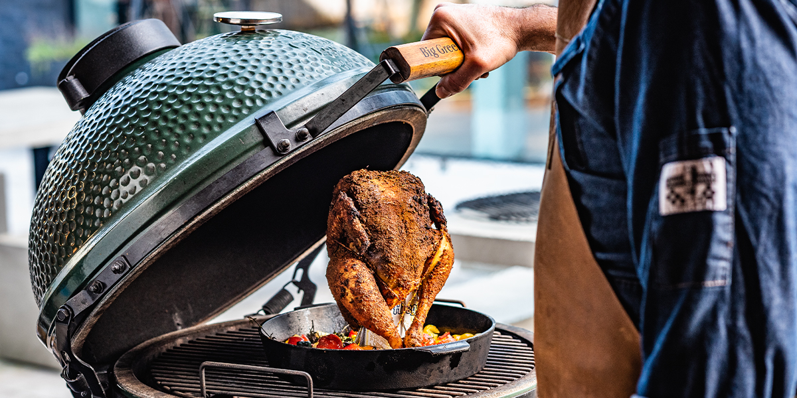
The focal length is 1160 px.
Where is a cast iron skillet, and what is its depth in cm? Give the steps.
Position in the image: (379, 359)
Endpoints: (264, 349), (487, 351)
Size in pixels = √((487 − 264)² + (351 − 349)²) = 223 px
Physical size ≈ 27.6 cm
Distance = focal length × physical size ÷ size in pixels = 1160 × 27.6 ÷ 223 = 143.6 cm
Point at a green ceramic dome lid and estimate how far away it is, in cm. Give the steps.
Position in the image: (200, 180)
Endpoints: (35, 294), (370, 65)
Size in pixels = √((370 − 35)² + (294 − 65)²) = 406 px
Physical size ≈ 49.2 cm
Distance = focal length × physical size ÷ size in pixels = 1160 × 49.2 ÷ 406 = 140.6 cm
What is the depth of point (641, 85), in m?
0.97
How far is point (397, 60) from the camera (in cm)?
135.2
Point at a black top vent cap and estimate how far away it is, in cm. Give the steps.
Position in the image: (111, 59)
Endpoints: (61, 92), (165, 24)
Size in pixels = √((165 − 61)² + (92 − 24)²) = 124 px
Physical size ≈ 16.0 cm
Distance = focal length × physical size ÷ size in pixels = 1160 × 16.0 ÷ 124 = 149.7 cm
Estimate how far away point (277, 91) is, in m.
1.38
